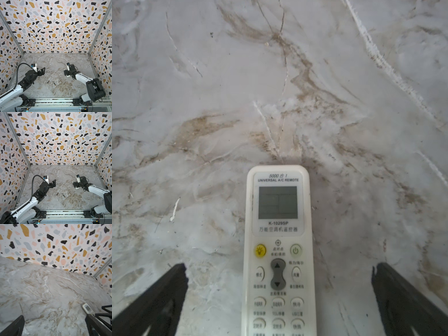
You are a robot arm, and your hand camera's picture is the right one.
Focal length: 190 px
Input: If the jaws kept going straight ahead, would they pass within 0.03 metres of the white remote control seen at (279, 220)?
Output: Yes
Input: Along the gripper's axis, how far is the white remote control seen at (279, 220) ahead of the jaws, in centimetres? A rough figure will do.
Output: 5
